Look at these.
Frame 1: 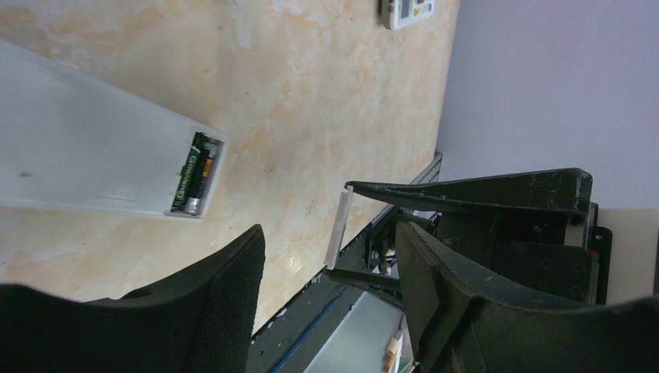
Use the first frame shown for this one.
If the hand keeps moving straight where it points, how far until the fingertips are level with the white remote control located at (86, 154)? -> 1.2 centimetres
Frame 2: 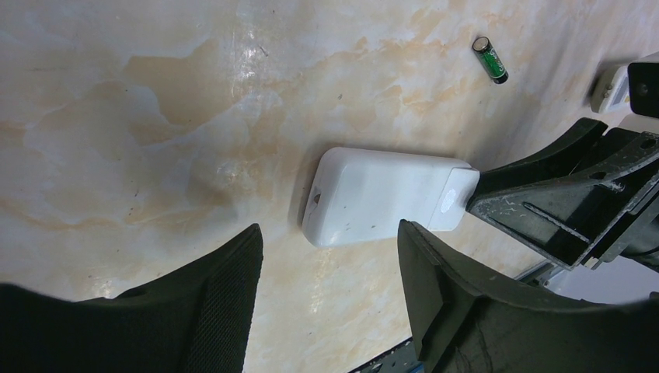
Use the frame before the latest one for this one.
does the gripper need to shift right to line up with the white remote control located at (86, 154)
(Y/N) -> N
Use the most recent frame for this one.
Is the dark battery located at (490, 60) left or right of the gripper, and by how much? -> 9.8 centimetres to the right
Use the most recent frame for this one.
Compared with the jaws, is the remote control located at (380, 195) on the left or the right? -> Right
